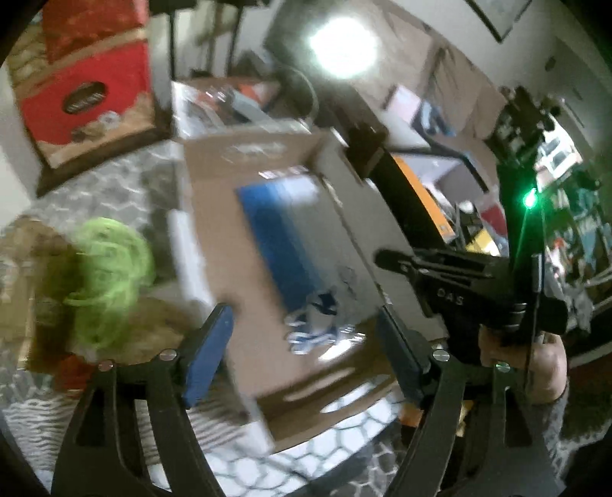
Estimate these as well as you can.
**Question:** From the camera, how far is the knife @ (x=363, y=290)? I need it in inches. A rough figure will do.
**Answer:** I don't see a knife.

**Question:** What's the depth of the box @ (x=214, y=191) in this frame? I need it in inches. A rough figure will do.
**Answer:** approximately 9 inches

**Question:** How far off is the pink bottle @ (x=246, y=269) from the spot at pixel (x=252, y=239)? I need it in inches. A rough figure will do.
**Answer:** I can't see the pink bottle here.

